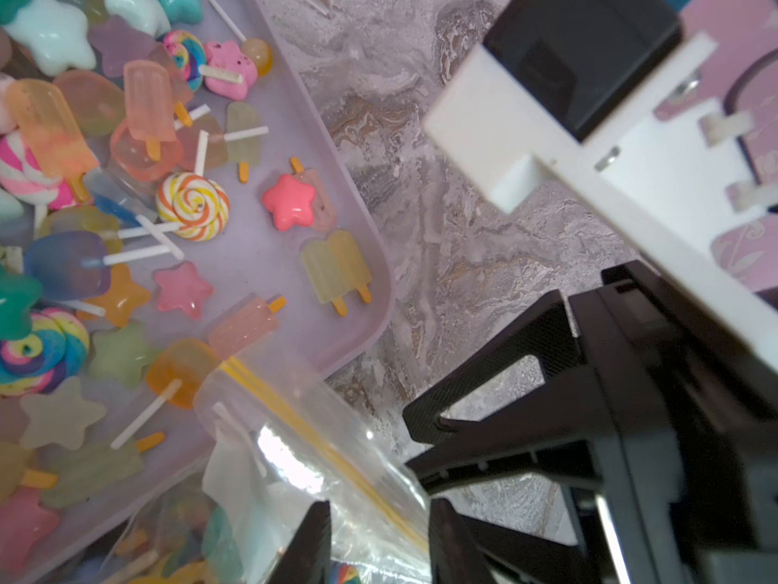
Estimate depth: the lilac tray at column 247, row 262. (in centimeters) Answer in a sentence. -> Judging by eye, the lilac tray is 15.9 cm from the camera.
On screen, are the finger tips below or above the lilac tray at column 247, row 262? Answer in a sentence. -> In the photo, the finger tips are below the lilac tray at column 247, row 262.
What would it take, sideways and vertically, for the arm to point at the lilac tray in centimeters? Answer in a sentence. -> Before approaching the lilac tray, the arm must first move 5.9 cm to the left and 3.3 cm up.
